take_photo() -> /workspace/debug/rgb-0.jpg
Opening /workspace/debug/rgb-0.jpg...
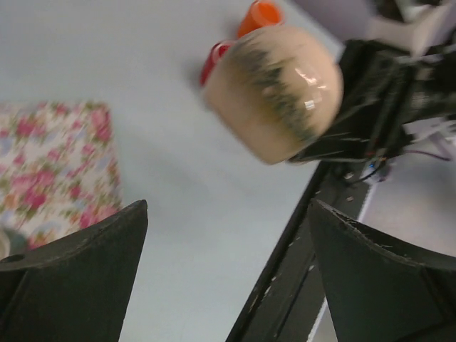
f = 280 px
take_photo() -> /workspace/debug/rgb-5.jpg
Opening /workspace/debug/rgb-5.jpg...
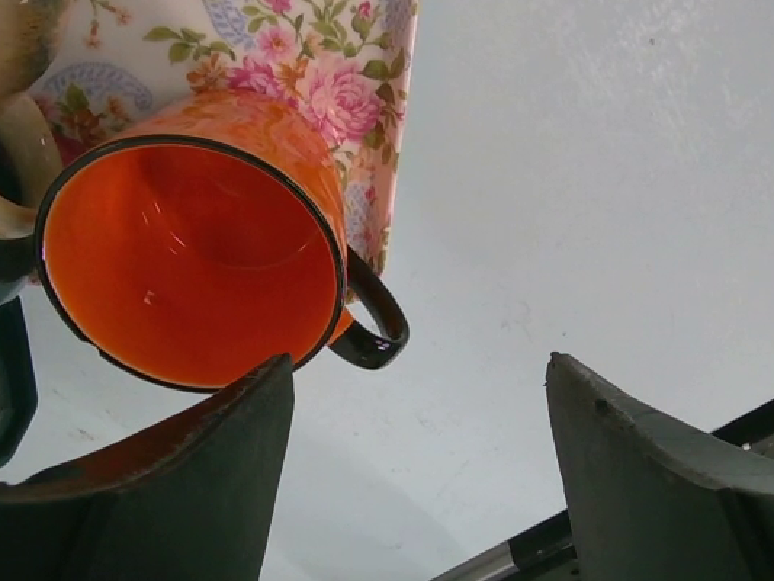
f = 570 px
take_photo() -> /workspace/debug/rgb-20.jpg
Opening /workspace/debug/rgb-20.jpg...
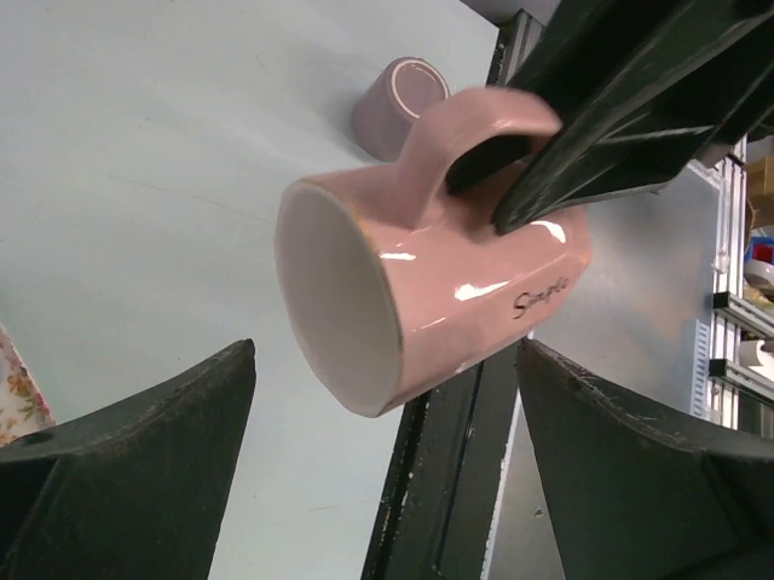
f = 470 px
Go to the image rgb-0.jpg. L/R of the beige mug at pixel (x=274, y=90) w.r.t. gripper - Right
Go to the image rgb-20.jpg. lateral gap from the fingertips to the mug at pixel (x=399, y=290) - 4 millimetres to the right
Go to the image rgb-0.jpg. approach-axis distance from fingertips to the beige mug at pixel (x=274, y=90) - 80 millimetres
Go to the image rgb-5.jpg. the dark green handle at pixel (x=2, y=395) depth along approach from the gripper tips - 29 millimetres
